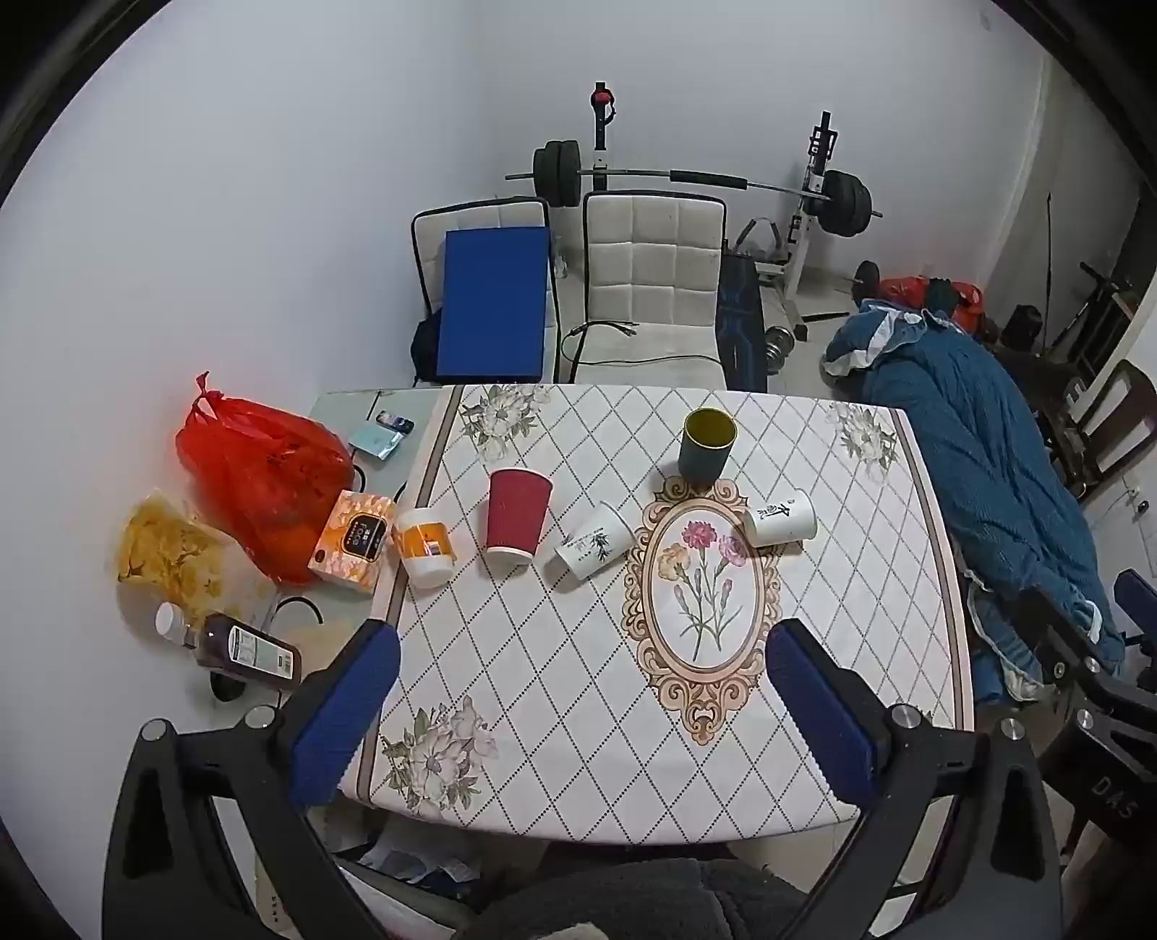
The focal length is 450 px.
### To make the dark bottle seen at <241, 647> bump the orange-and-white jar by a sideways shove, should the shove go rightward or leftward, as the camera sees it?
rightward

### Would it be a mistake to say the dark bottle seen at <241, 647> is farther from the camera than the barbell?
yes

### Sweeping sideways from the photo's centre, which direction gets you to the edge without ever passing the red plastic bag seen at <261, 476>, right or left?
right

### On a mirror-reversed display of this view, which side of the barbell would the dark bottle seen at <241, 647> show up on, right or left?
right

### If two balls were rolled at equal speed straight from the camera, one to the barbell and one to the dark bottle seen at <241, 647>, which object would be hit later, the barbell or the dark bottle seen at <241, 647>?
the barbell

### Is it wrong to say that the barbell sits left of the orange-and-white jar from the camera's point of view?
yes

